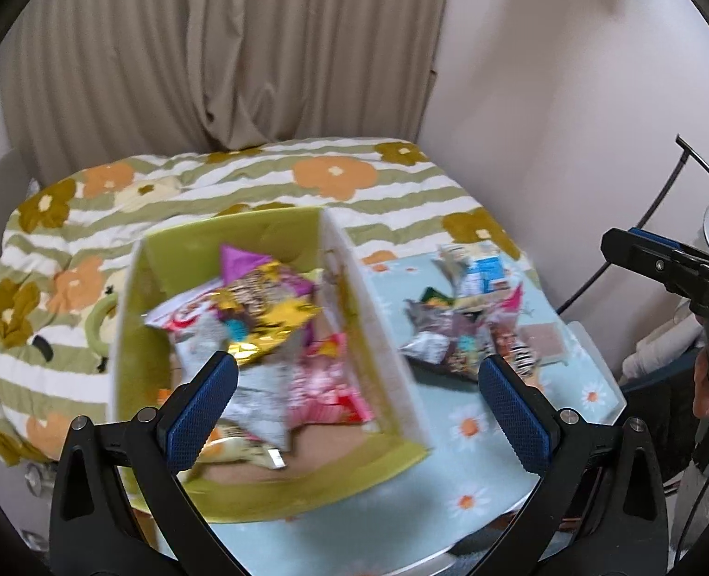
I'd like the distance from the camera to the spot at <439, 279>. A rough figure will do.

0.47 metres

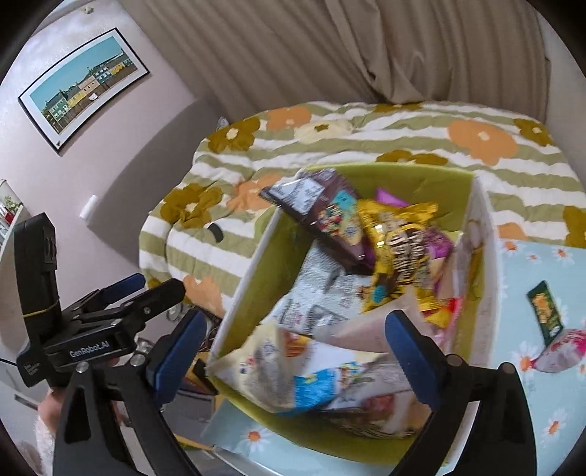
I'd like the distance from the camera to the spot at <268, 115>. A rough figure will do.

1.03 metres

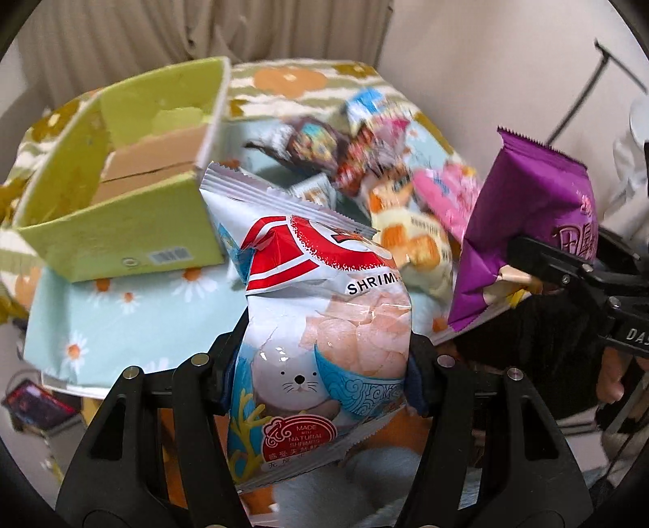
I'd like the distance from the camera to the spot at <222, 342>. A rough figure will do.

0.09 metres

